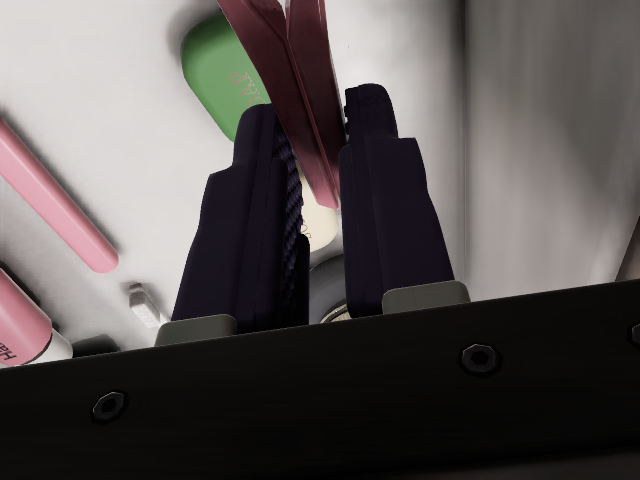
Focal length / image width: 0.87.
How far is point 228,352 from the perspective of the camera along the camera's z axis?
6.9 centimetres

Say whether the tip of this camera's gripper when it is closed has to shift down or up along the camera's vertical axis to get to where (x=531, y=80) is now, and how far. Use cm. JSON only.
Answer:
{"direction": "up", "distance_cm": 2.8}

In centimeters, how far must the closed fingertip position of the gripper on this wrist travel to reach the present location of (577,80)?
7.9

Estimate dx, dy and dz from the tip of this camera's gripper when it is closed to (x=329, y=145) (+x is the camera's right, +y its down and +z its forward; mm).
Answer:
(2, 3, -13)

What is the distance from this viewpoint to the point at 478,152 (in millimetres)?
274

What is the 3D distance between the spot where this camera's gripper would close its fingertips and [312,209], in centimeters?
12.2

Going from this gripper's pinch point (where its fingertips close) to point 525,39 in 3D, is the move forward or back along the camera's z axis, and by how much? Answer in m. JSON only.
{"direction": "forward", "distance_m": 0.036}

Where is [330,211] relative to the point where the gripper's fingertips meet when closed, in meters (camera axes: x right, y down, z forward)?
(0.005, 0.012, 0.128)

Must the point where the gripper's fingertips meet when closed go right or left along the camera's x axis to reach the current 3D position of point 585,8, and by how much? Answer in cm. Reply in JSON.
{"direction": "right", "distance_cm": 7.0}

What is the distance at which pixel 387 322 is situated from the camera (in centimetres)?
6.8

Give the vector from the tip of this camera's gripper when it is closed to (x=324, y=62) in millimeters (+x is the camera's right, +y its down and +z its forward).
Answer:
(0, -11, -32)

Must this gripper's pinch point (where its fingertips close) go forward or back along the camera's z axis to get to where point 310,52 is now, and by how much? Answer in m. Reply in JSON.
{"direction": "back", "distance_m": 0.034}

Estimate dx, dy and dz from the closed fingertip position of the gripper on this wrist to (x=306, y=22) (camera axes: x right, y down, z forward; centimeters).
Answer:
(-0.3, -1.7, -4.0)

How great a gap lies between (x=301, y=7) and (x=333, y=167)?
0.148ft

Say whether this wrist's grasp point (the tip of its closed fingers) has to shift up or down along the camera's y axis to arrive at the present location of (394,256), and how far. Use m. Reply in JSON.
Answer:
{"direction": "down", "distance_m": 0.029}

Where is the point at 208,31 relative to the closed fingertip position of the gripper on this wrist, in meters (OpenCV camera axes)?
(-0.040, -0.047, 0.048)

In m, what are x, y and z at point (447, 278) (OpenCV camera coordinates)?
(0.019, 0.006, 0.084)

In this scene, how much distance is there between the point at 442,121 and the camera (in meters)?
0.275
